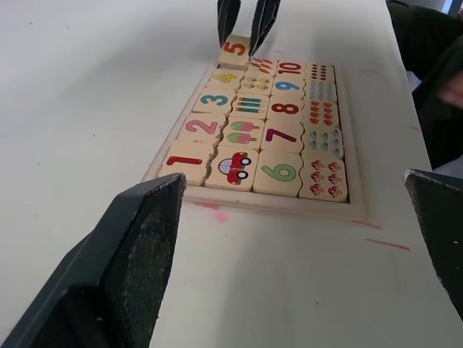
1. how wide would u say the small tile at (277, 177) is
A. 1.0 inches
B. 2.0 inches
A
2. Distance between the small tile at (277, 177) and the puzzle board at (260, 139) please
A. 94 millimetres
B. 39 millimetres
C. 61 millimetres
B
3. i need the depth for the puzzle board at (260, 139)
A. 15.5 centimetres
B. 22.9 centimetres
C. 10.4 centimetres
B
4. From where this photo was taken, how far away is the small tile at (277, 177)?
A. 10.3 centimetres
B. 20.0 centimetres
B
